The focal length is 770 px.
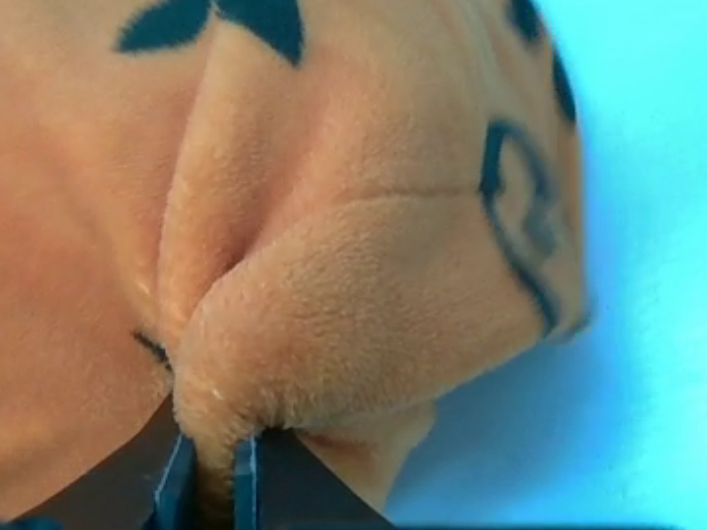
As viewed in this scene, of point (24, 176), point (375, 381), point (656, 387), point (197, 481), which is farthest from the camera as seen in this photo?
point (656, 387)

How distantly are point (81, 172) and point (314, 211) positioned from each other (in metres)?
0.051

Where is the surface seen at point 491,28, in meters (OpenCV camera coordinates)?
(0.032, -0.056, 0.193)

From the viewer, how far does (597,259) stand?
0.252 m

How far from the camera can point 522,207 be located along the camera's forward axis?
173 millimetres

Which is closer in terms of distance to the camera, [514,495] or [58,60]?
[58,60]

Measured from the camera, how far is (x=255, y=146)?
128 mm

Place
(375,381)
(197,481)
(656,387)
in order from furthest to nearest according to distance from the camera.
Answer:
(656,387) > (375,381) > (197,481)

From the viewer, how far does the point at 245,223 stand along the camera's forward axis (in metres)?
0.125

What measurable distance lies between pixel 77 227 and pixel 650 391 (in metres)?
0.174

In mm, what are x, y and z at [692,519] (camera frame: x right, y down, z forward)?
(96, 72, 227)

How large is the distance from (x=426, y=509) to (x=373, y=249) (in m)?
0.156

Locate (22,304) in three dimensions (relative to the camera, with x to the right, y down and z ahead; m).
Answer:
(-0.067, 0.008, 0.150)

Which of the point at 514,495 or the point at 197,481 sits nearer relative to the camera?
the point at 197,481

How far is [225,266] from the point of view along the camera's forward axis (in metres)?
0.124

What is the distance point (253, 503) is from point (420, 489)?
0.184 metres

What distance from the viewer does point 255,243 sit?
0.125m

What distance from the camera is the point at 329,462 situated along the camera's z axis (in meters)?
0.121

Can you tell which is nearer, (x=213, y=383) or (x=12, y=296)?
(x=213, y=383)

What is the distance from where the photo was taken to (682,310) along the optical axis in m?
0.240

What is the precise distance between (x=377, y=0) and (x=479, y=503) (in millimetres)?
164

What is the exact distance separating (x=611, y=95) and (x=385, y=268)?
16.5 cm

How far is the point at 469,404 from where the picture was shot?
0.257m
